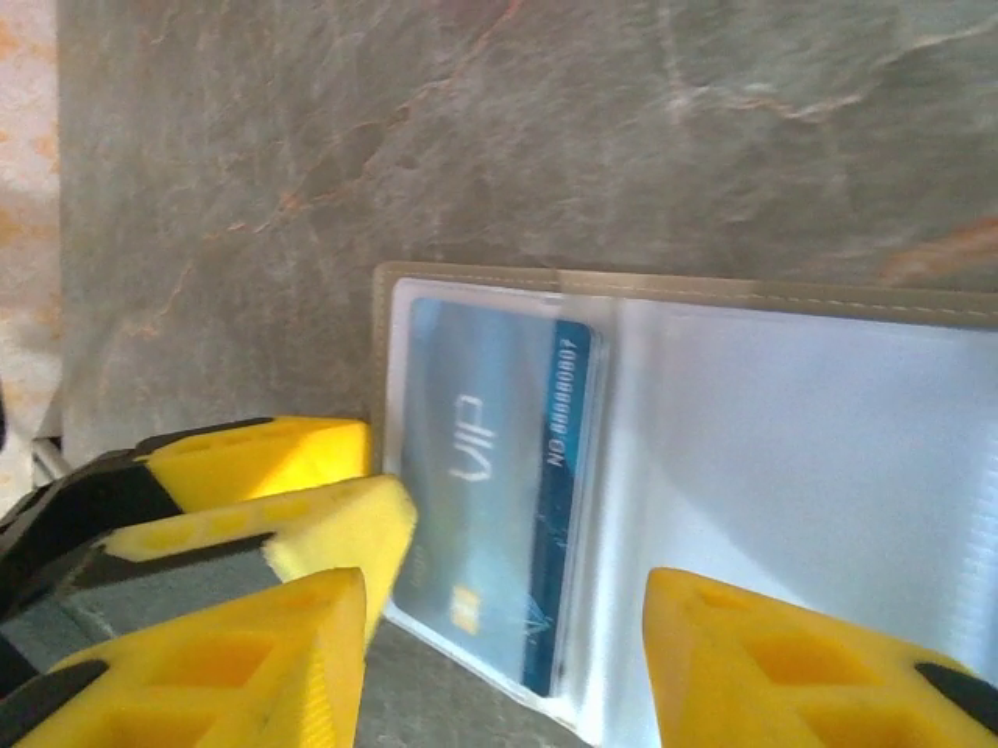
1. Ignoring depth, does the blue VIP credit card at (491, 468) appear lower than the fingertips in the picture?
No.
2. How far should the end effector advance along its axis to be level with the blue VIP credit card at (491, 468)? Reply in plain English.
It's 49 mm.
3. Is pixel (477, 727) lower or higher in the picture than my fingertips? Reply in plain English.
Pixel (477, 727) is lower in the picture.
